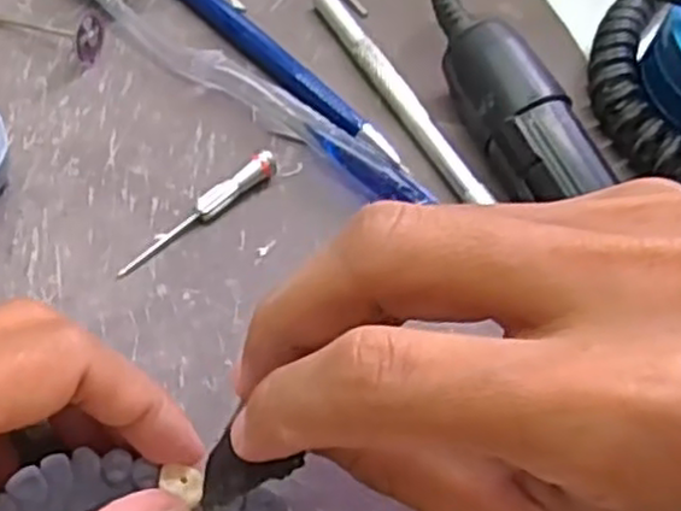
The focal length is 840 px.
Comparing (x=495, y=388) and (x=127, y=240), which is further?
(x=127, y=240)

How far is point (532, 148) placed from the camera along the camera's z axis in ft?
0.85

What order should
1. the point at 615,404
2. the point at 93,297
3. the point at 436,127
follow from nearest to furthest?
1. the point at 615,404
2. the point at 93,297
3. the point at 436,127

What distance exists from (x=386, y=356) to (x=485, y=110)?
0.15 meters

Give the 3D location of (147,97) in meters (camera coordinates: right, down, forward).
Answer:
(-0.065, -0.053, 0.279)

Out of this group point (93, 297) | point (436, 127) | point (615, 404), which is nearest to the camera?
point (615, 404)

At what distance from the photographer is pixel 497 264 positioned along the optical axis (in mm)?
146

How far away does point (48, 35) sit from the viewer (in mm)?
286

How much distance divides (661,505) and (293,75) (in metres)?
0.19

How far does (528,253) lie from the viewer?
14.6 centimetres

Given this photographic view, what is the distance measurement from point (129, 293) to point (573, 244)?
135mm

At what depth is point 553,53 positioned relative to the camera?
0.32 meters

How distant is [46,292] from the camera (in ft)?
0.76

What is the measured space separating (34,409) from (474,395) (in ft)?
0.28

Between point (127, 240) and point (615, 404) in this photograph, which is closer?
point (615, 404)

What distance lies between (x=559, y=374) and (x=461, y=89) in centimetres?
16.3

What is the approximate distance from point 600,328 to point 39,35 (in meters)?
0.22

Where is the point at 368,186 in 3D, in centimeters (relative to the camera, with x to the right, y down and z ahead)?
(0.7, -2.1, 26.1)

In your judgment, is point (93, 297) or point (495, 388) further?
point (93, 297)

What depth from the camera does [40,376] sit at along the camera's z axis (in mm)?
157

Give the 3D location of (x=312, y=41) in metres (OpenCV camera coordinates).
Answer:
(-0.011, -0.075, 0.303)

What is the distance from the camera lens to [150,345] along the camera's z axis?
9.04 inches

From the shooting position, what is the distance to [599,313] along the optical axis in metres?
0.14
